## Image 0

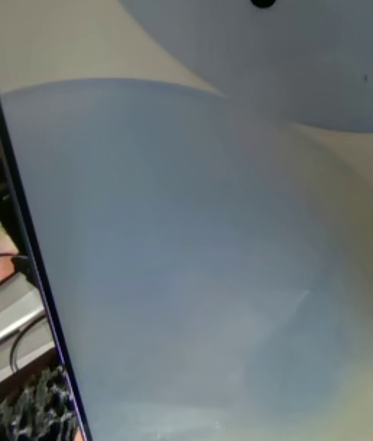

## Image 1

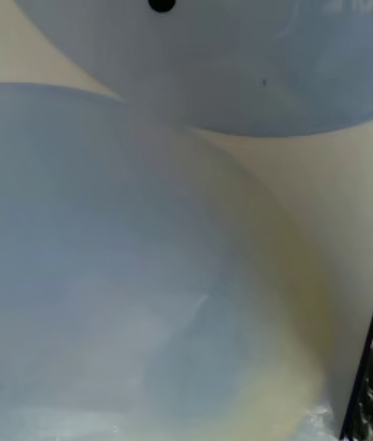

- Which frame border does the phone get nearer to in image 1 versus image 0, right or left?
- left
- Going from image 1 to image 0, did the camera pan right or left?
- left
